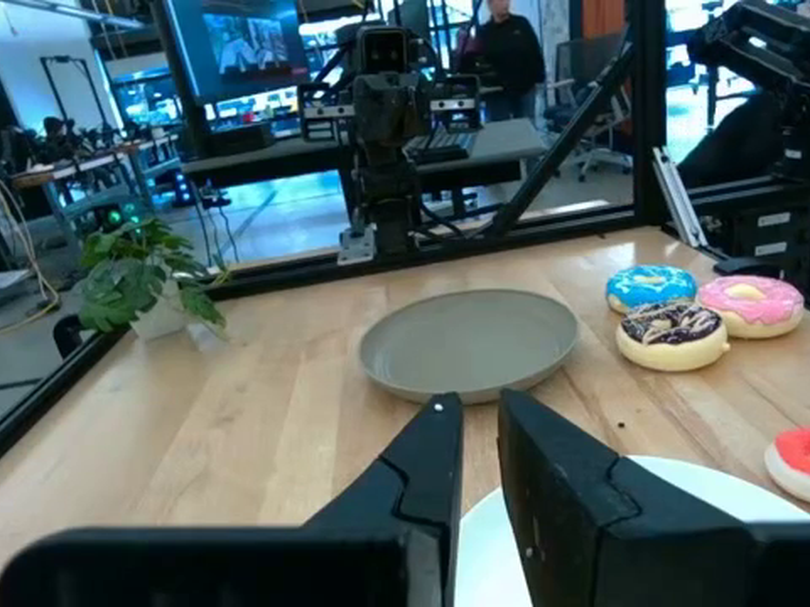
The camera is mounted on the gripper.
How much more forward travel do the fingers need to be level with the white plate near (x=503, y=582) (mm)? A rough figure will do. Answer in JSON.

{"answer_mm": 106}

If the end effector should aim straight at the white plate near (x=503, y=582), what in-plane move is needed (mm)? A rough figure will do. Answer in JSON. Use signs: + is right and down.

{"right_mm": 29, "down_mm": 160}

